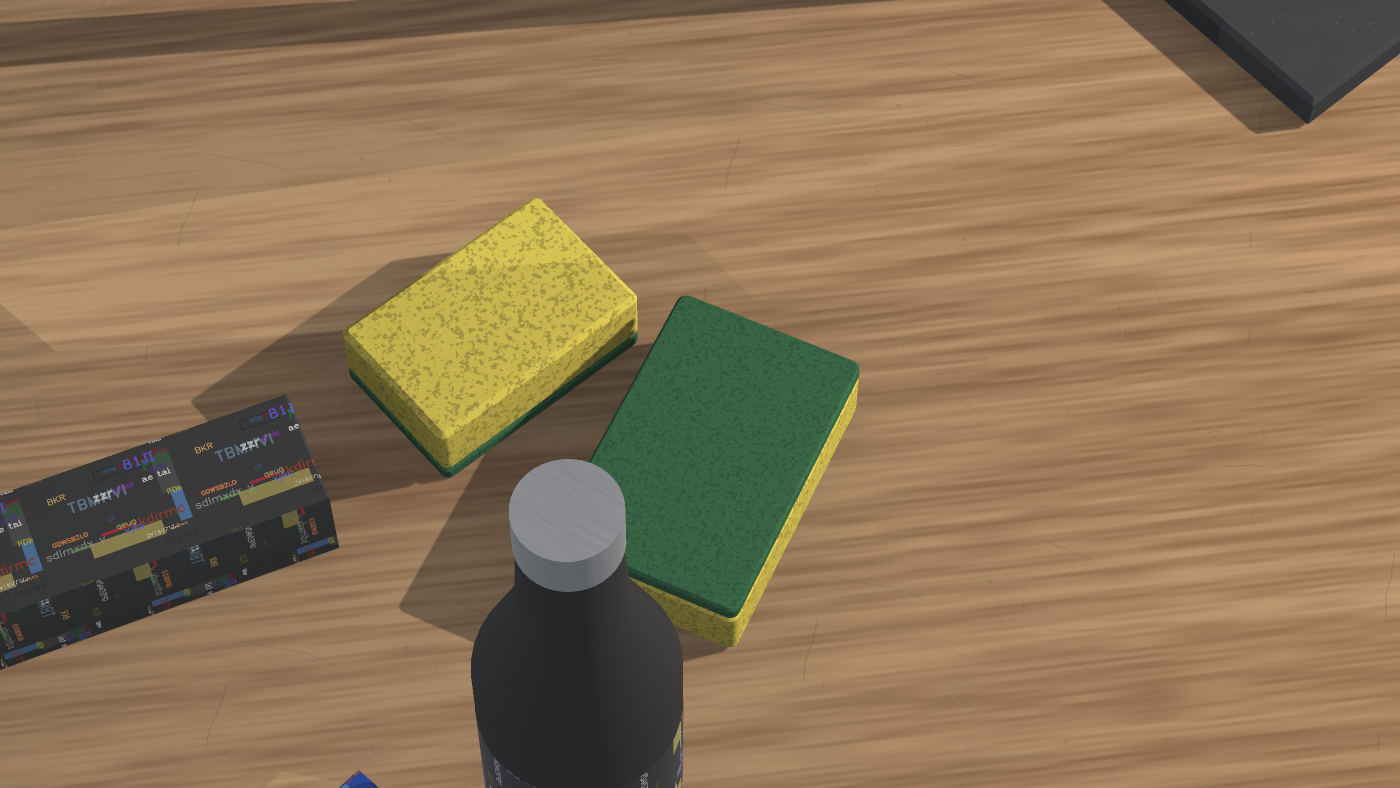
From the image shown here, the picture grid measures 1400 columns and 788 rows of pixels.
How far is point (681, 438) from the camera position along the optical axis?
3.485 ft

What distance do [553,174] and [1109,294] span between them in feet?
0.668

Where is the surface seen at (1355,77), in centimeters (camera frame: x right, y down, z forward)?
(23.8, -11.5, 116.1)

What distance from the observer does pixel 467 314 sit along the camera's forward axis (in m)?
1.085

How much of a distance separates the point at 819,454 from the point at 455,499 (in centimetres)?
12.5

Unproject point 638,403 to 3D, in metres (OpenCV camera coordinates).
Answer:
(-0.021, 0.003, 1.069)

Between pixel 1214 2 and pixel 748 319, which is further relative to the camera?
pixel 1214 2

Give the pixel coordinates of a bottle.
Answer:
[576, 649]

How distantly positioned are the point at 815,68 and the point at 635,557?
22.8cm

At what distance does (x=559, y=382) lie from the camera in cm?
109.3

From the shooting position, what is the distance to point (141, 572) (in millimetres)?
1033

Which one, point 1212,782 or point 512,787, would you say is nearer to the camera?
point 512,787

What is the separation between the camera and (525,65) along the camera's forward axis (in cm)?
117.4

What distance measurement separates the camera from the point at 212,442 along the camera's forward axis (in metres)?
1.052

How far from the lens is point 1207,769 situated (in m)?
1.035

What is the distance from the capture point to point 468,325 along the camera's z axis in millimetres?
1083

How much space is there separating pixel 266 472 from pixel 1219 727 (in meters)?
0.323

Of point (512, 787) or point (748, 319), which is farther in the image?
point (748, 319)
